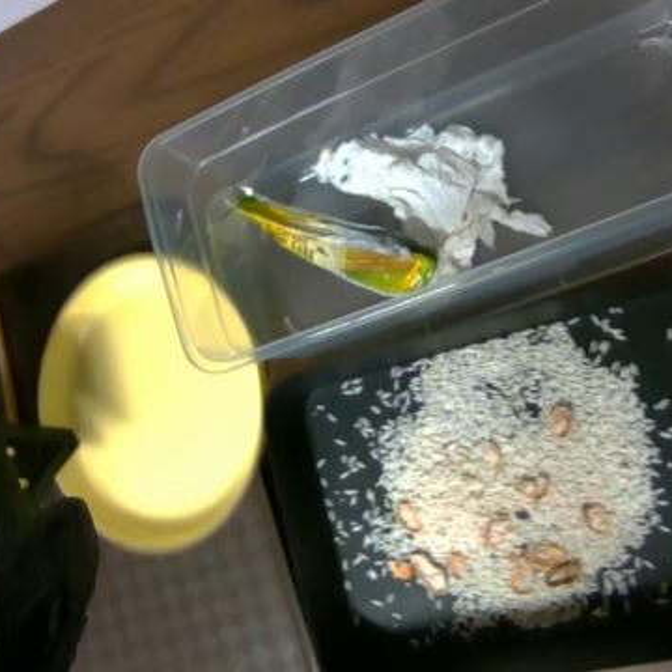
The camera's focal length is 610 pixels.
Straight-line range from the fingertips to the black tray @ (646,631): 0.302 m.
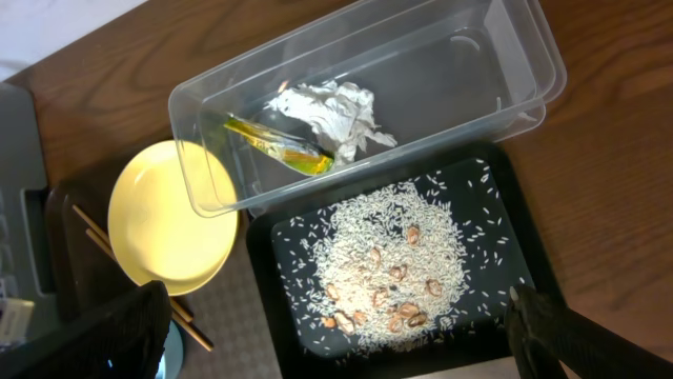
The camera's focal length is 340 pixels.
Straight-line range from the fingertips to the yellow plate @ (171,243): 0.391 m.
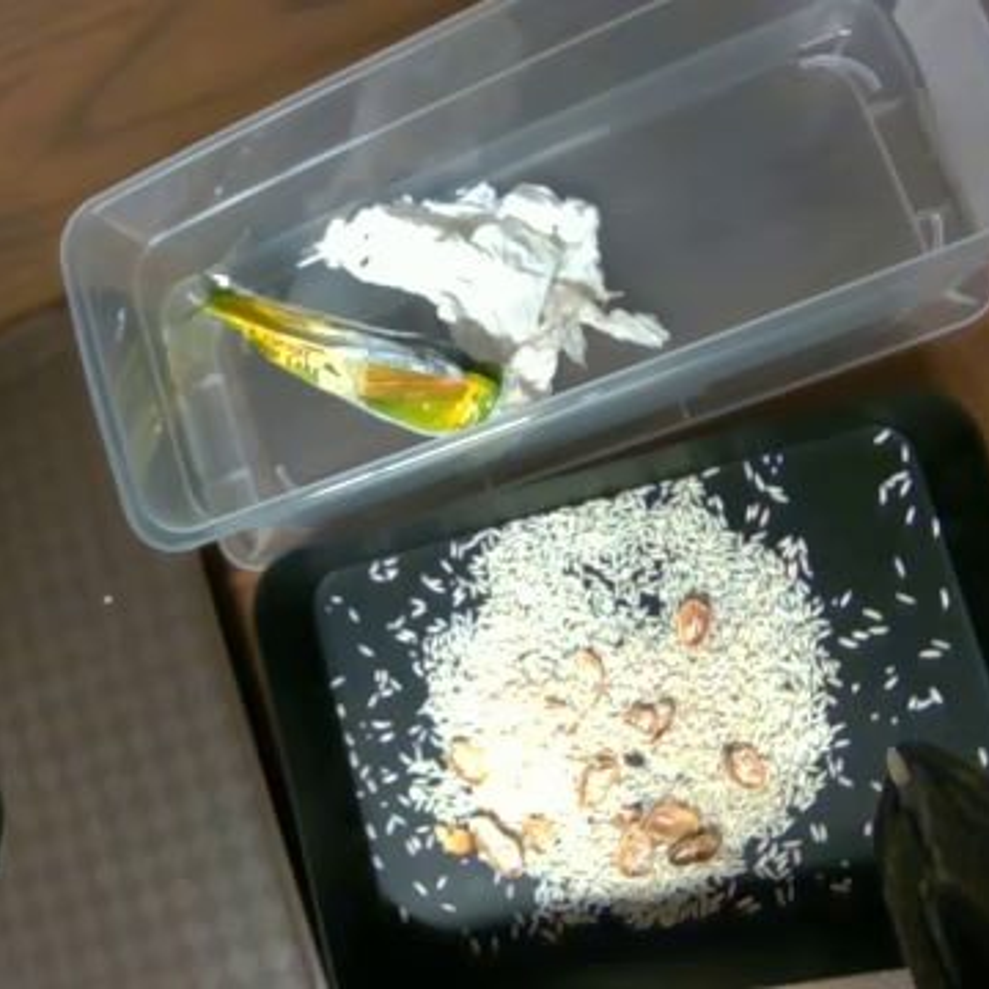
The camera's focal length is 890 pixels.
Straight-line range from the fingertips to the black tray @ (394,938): 0.313 m.
